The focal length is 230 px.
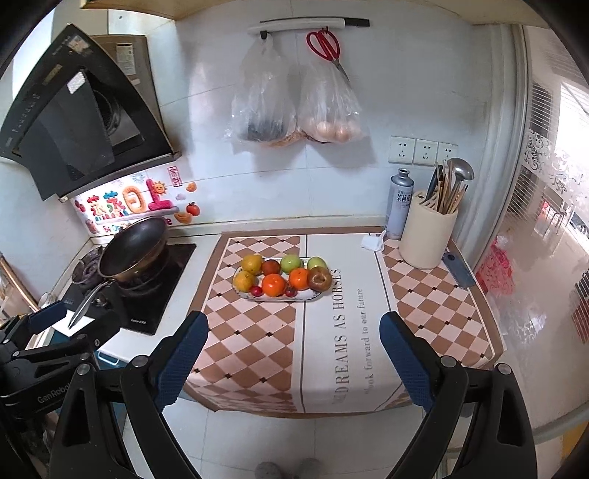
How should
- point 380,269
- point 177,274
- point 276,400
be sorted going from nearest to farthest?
1. point 276,400
2. point 380,269
3. point 177,274

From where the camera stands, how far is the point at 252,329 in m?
0.555

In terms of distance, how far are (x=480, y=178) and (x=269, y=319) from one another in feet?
2.669

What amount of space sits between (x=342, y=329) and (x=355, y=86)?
66.5cm

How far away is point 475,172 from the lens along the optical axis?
570mm

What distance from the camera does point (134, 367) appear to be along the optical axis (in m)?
0.066

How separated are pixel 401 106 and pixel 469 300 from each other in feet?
2.035

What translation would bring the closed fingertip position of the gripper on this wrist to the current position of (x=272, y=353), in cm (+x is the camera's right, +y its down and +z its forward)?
(-5.0, 20.8, 37.1)

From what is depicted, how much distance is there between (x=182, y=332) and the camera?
0.093 metres

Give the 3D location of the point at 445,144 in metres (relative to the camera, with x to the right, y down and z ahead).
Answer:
(0.517, -0.359, 0.581)

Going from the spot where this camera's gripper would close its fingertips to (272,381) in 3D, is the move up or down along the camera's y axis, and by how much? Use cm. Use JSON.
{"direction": "down", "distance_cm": 25.5}

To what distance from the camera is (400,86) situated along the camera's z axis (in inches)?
19.10

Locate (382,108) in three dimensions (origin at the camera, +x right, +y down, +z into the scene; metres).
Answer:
(0.266, -0.423, 0.543)

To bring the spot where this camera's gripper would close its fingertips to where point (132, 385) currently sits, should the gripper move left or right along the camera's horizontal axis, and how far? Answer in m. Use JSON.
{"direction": "left", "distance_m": 0.060}

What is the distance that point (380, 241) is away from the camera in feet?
2.348

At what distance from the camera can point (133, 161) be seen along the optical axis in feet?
1.919

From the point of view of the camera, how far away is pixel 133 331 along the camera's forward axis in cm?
54.9

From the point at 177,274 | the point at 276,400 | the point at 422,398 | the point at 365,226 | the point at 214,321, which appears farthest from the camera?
the point at 365,226

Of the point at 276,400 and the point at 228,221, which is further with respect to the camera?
the point at 228,221

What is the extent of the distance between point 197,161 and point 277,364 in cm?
67.2

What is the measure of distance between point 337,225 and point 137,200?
33.23 inches

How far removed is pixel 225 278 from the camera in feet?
2.294

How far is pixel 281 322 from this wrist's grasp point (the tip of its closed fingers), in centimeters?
46.1

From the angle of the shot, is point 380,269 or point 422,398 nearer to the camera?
point 422,398

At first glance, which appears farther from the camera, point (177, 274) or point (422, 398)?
point (177, 274)

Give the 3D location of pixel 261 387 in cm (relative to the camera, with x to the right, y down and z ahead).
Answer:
(-7.0, 30.6, 43.8)

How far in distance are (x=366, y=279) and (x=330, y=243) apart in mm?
196
